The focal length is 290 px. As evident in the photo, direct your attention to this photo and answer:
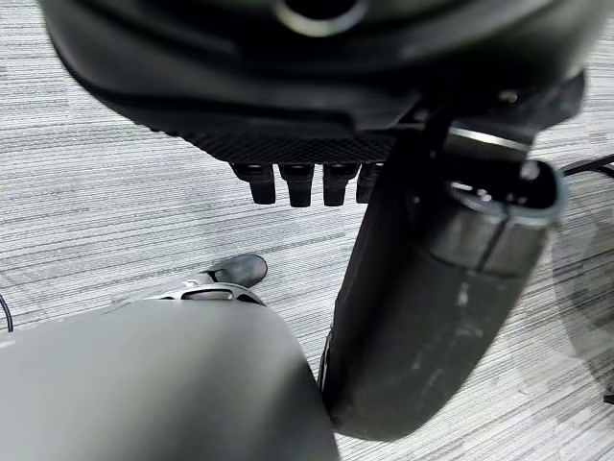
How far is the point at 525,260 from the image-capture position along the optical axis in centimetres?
4.8

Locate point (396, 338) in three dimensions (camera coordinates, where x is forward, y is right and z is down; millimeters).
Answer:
(61, 16, 20)

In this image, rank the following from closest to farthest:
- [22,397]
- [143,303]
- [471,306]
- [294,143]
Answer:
[471,306]
[294,143]
[22,397]
[143,303]

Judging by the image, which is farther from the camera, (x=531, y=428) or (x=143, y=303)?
(x=531, y=428)

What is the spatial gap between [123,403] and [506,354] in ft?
2.948

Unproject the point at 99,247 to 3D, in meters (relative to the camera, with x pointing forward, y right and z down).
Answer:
(0.527, -0.401, 0.009)

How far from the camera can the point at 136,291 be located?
0.536 meters

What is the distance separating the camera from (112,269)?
529 mm

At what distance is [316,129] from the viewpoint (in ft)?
0.197

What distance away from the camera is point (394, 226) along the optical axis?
5.6 centimetres

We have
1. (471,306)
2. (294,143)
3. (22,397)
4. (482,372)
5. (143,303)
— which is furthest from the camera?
(482,372)

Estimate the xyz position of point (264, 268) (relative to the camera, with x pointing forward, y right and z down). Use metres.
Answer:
(0.591, -0.117, 0.053)

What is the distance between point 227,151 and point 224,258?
52.8cm

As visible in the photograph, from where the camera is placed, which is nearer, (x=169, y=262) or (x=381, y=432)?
(x=381, y=432)

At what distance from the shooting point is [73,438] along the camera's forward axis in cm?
9.5

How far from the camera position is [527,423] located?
2.519 feet

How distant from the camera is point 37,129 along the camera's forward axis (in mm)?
518

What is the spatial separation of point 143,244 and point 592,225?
4.094 feet

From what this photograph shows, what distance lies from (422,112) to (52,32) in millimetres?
64

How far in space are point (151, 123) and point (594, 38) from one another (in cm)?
8.2

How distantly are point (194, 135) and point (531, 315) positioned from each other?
98.6 cm

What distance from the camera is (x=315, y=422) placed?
0.288ft
